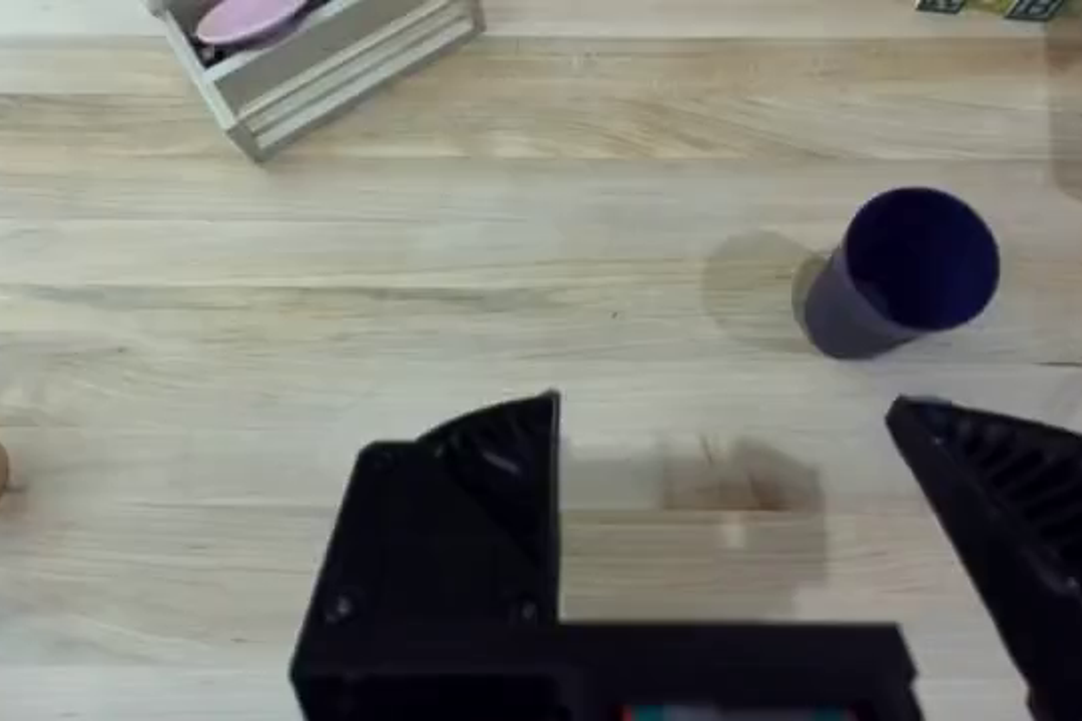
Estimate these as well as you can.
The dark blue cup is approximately 10.0 centimeters in width.
